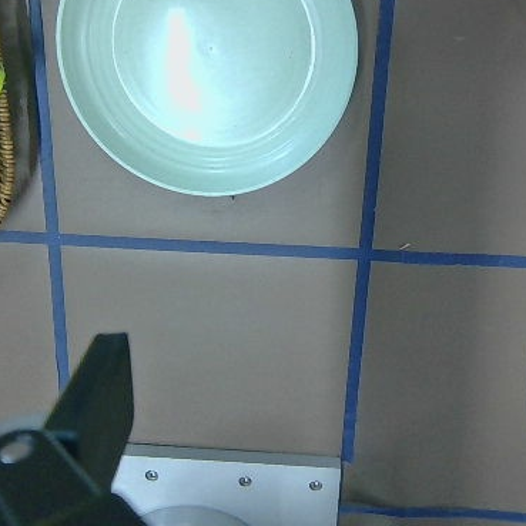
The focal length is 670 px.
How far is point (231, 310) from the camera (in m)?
0.52
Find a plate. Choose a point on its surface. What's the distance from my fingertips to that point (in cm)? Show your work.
Where the fingertips would meet: pixel (330, 343), depth ≈ 15.9 cm
Plate: pixel (207, 42), depth ≈ 44.9 cm
Ahead = object depth − fingertip depth = 44.9 − 15.9 = 29.0 cm
Right of the fingertips ≈ -6.2 cm
Down from the fingertips ≈ -13.3 cm
Straight-line distance = √(ahead² + right² + down²) = √(29.0² + (-6.2)² + (-13.3)²) = 32.5 cm
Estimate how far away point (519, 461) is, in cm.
55.9
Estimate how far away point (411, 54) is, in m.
0.45
